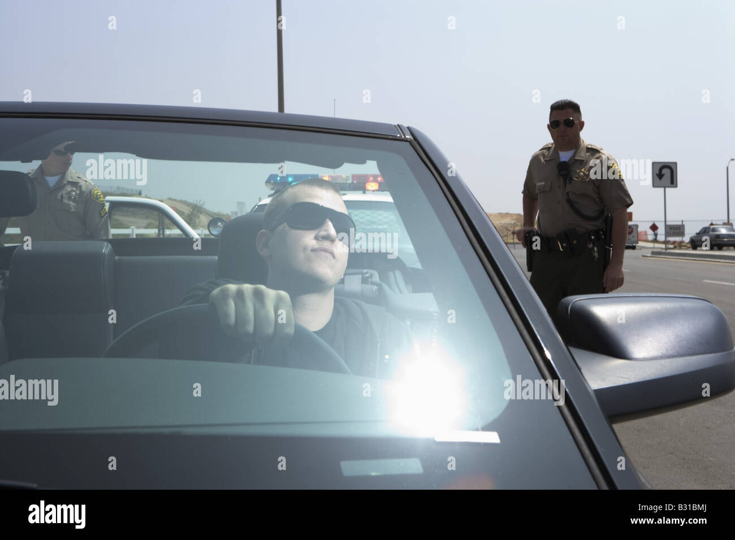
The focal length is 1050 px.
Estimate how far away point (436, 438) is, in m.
1.527
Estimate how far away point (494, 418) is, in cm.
155.1
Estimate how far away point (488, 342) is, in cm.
164.2
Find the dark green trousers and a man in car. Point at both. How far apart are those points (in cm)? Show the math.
Dark green trousers: at (566, 275), depth: about 447.0 cm
Man in car: at (308, 286), depth: about 180.1 cm
Gap in the image plane: about 95.0 cm
Depth gap = 447.0 - 180.1 = 266.9 cm
Straight-line distance = sqrt(gap in the image plane^2 + depth gap^2) = sqrt(95.0^2 + 266.9^2) = 283.3 cm
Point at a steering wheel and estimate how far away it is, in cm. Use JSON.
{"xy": [212, 323], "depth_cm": 170.3}
